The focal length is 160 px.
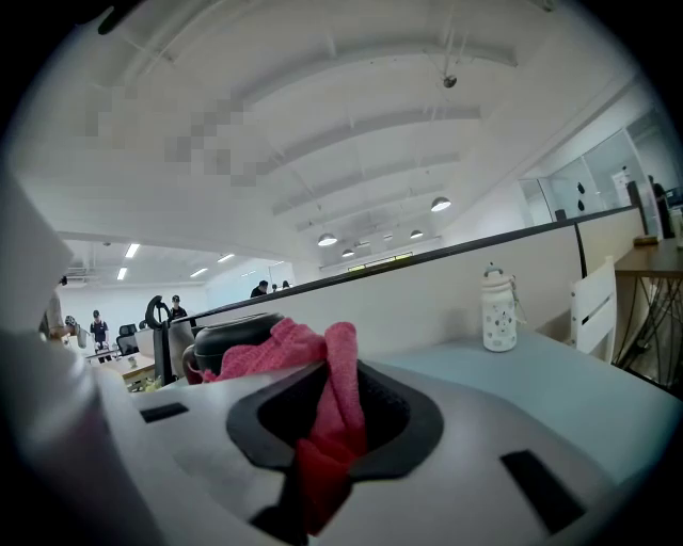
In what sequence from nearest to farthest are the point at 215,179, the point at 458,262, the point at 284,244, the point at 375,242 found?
the point at 458,262 < the point at 215,179 < the point at 284,244 < the point at 375,242

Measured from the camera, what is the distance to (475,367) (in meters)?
0.255

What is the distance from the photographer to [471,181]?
10.705 feet

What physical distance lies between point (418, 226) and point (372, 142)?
4.079m

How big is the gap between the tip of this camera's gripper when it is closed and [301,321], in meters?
0.403

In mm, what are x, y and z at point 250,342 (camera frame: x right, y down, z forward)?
(-75, 53, 117)

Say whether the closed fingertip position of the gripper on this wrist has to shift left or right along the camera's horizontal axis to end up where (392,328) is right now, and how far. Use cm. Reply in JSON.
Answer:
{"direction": "right", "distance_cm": 15.1}

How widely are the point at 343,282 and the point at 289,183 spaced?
3.966 m

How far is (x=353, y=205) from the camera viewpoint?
491.7cm

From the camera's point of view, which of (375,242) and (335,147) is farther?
(375,242)

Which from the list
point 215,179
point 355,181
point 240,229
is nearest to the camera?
point 215,179

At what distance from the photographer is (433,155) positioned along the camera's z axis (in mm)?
3241

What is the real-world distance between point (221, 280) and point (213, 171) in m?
4.483

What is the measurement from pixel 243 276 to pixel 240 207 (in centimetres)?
287.0

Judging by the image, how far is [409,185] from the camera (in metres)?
4.311

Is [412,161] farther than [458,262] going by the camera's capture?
Yes

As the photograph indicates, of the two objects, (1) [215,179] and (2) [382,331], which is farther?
(1) [215,179]

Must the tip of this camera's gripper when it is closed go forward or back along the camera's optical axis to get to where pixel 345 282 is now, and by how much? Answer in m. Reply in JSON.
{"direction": "forward", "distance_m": 0.351}

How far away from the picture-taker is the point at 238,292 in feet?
17.342

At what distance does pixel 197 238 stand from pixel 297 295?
312.2 centimetres

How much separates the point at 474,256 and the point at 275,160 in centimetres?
359.4

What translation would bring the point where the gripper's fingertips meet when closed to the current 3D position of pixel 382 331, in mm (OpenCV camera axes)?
(125, 98, 332)

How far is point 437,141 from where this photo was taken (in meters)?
2.771

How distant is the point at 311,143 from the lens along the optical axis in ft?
8.372

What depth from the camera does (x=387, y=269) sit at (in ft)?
1.432

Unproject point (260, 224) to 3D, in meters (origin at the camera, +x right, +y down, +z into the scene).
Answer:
(-2.115, -1.421, 3.857)

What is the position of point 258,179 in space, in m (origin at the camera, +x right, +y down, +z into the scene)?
(-1.806, -2.165, 2.970)
